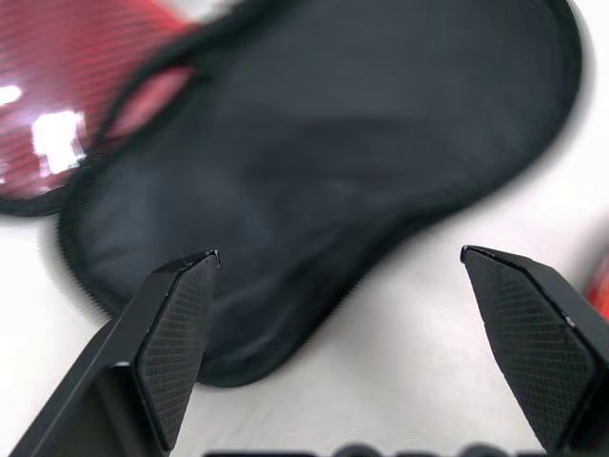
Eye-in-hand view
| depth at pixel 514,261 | 83 mm |
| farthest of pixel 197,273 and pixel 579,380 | pixel 197,273 |
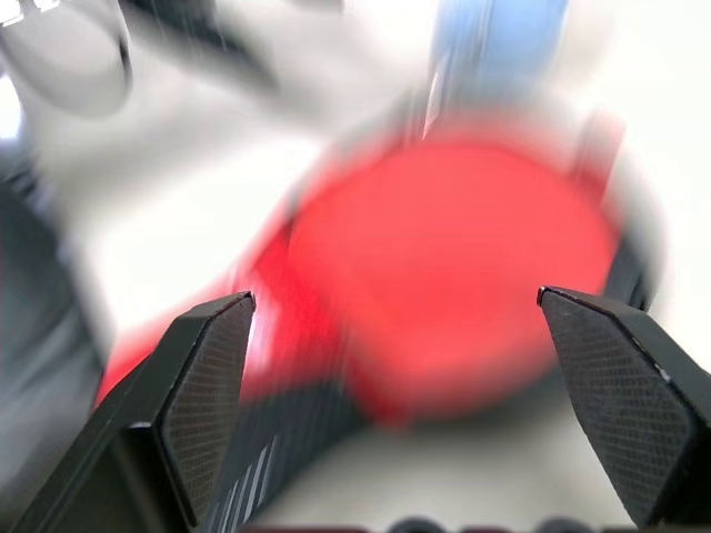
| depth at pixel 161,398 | 61 mm |
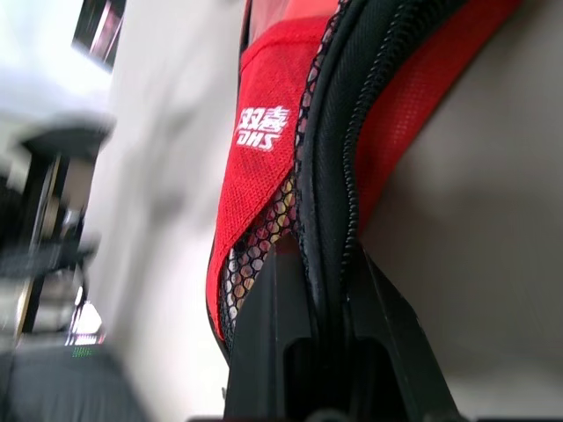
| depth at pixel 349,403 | 64 mm |
